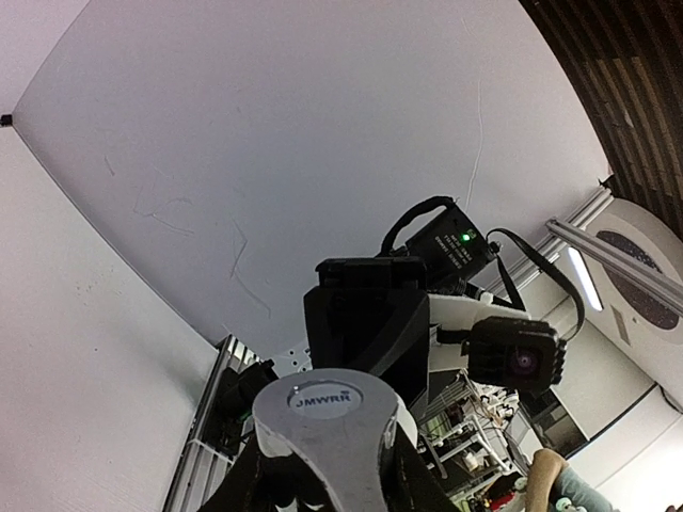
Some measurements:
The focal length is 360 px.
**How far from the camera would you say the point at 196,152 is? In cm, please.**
65 cm

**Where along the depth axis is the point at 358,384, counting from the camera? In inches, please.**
3 in

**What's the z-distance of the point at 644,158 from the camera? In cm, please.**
172 cm

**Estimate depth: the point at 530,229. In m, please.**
0.72 m

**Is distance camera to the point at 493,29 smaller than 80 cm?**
Yep

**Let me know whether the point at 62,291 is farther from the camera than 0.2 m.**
Yep

